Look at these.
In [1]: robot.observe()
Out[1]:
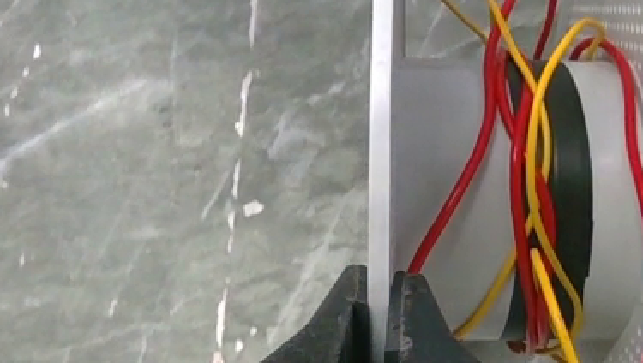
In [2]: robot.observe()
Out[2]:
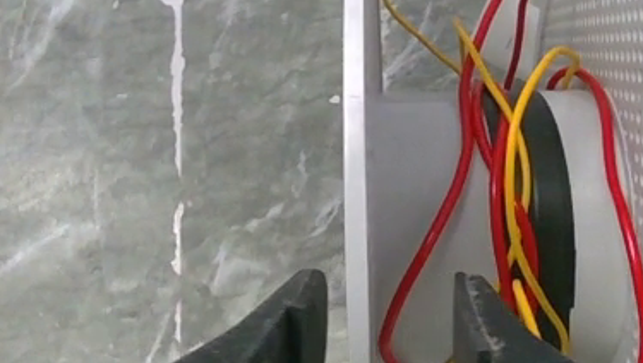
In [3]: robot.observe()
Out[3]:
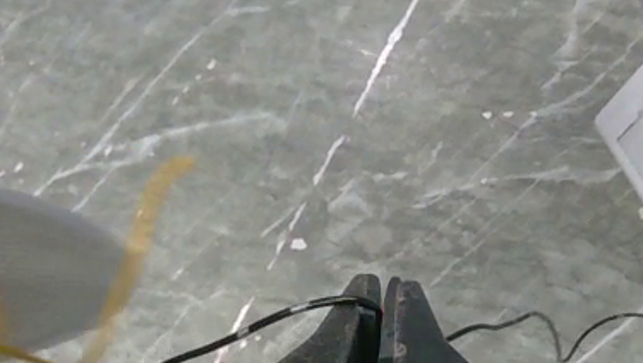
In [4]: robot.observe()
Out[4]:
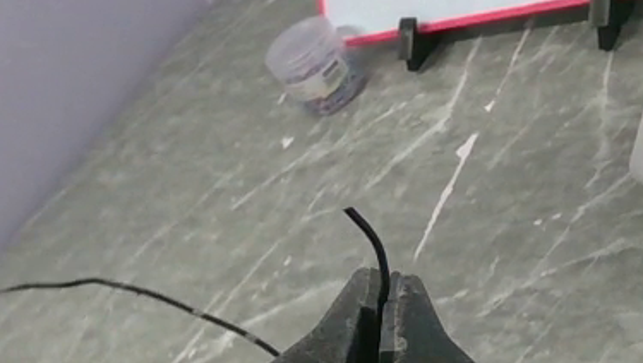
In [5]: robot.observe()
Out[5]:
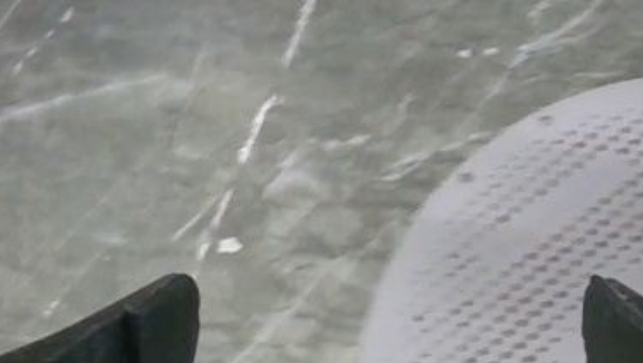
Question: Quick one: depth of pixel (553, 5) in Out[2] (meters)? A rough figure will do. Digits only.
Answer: 0.22

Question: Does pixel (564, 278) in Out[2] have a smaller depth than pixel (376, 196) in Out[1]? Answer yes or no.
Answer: no

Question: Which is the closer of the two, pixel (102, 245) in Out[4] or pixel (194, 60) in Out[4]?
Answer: pixel (102, 245) in Out[4]

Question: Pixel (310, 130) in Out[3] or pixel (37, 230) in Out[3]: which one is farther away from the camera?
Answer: pixel (310, 130) in Out[3]

